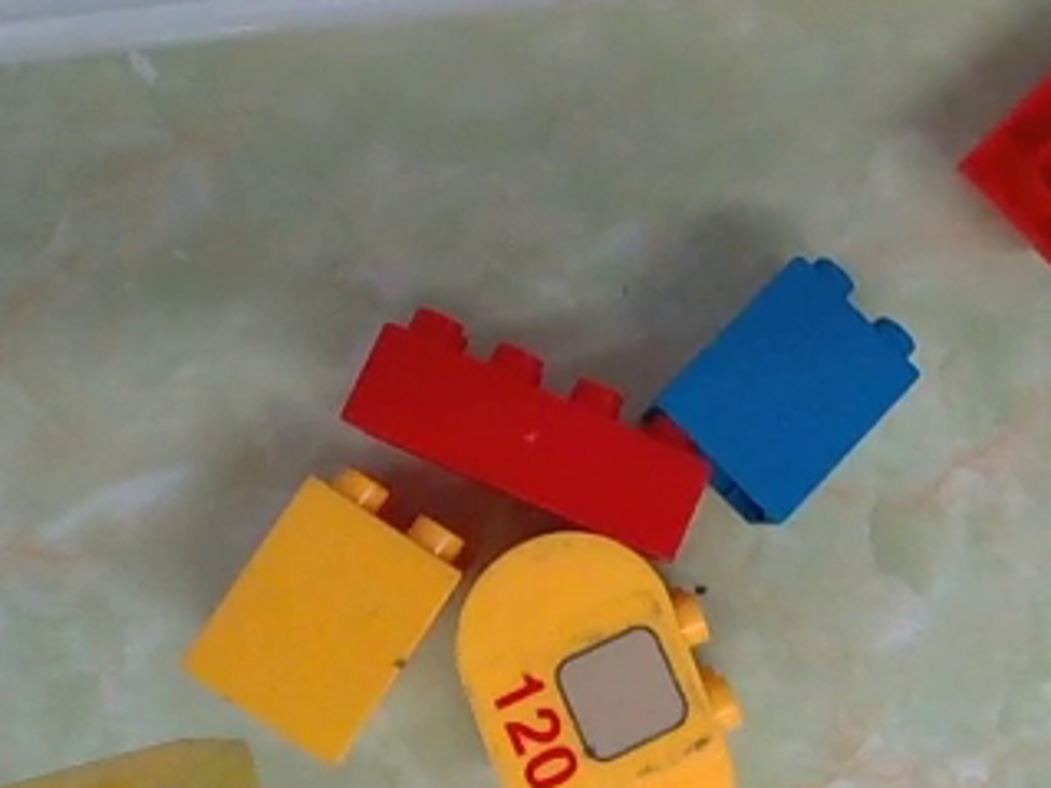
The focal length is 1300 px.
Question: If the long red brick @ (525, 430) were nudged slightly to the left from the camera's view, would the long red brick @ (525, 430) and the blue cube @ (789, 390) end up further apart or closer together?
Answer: further apart

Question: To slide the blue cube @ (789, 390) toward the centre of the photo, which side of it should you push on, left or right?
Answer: right

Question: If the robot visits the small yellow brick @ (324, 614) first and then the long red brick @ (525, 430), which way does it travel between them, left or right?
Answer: right

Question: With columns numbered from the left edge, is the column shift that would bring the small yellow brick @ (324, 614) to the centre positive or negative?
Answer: positive

